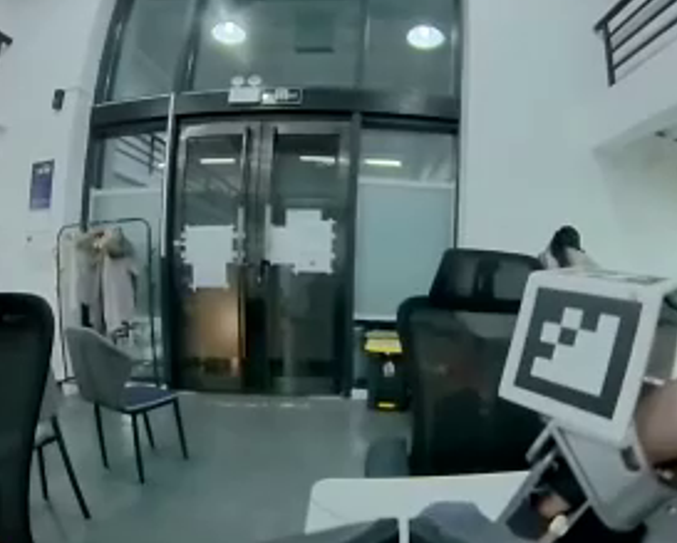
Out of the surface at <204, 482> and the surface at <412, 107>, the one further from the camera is the surface at <412, 107>.
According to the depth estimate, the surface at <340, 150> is 3.32 m from the camera.
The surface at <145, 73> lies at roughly 3.54 m from the camera.
